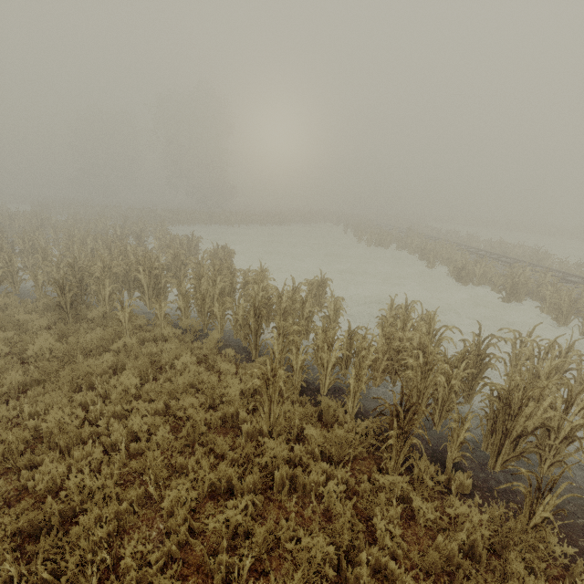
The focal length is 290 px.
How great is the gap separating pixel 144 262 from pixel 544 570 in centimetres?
1232

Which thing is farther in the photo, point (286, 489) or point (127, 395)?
point (127, 395)

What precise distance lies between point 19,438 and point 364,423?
6037 mm

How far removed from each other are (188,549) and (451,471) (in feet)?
14.3

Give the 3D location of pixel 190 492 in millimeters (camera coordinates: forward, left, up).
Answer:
(4141, 1443, -2840)

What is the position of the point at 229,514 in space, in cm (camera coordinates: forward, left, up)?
(375, 80, -285)

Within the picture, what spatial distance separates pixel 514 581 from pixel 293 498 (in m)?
2.69

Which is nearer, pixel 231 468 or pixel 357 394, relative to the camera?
pixel 231 468

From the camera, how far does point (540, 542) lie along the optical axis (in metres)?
3.82

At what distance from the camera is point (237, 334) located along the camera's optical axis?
880 centimetres

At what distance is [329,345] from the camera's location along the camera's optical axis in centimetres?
657

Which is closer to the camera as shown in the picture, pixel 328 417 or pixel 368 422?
pixel 368 422

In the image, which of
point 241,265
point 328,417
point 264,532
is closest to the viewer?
point 264,532

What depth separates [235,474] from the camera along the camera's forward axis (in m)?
4.64

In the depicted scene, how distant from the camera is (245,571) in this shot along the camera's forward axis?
3.42 meters

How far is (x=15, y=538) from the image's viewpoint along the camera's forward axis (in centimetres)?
369

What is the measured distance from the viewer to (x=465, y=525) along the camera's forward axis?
3955mm

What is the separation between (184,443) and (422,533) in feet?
13.2

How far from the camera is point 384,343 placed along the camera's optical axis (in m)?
6.68

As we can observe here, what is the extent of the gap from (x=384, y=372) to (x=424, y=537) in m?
3.55

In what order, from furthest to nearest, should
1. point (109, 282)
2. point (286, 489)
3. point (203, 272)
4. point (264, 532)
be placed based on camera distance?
point (109, 282), point (203, 272), point (286, 489), point (264, 532)
